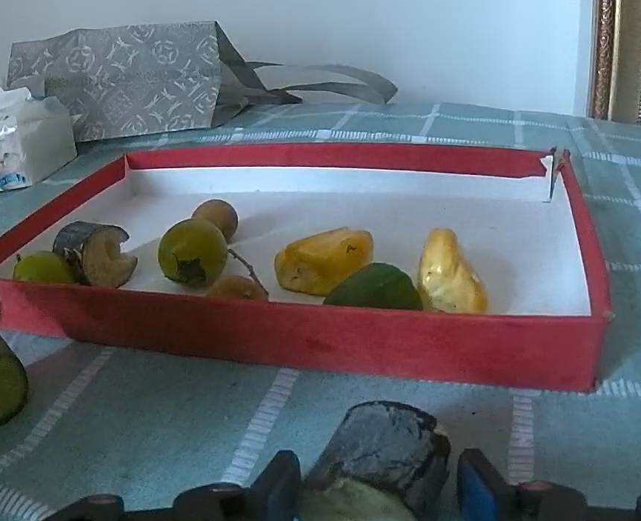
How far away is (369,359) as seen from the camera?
205 millimetres

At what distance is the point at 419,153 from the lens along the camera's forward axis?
0.359m

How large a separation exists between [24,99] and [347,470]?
0.535 metres

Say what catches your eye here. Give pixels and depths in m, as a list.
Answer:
- grey bag (127, 74): 0.574 m
- dark-skinned chunk (97, 252): 0.275 m
- red box (319, 344): 0.208 m
- tissue pack (1, 144): 0.480 m

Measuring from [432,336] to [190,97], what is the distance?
1.532 ft

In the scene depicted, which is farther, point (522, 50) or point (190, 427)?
point (522, 50)

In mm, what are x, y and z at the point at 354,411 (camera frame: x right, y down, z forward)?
(8, 38, 136)

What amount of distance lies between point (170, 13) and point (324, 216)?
2.277 feet

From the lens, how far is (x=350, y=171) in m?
0.373

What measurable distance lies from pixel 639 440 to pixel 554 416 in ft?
0.109

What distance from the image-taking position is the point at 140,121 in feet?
1.896

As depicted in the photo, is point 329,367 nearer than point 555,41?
Yes

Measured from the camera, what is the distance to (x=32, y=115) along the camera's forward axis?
1.634ft

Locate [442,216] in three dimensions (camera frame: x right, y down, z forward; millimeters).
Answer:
(74, -28, 333)

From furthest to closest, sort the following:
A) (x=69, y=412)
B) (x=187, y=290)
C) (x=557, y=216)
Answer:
(x=557, y=216)
(x=187, y=290)
(x=69, y=412)

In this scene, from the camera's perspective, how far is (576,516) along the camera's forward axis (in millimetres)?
74

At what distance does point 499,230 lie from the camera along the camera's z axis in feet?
1.021

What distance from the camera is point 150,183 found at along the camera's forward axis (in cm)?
41.6
